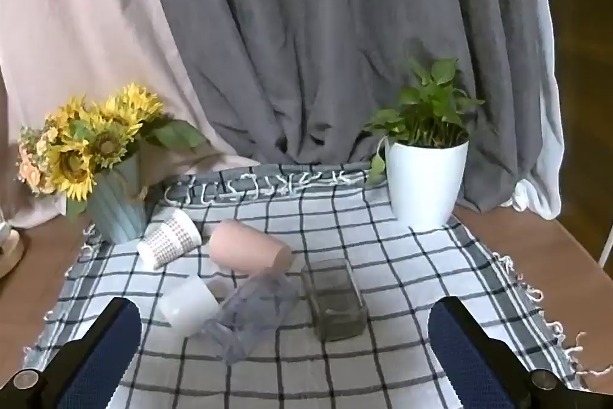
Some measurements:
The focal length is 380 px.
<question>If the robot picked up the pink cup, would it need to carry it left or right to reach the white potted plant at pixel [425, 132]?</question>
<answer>right</answer>
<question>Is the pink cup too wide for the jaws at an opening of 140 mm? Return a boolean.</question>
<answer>false</answer>
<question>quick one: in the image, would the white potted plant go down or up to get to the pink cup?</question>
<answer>down</answer>
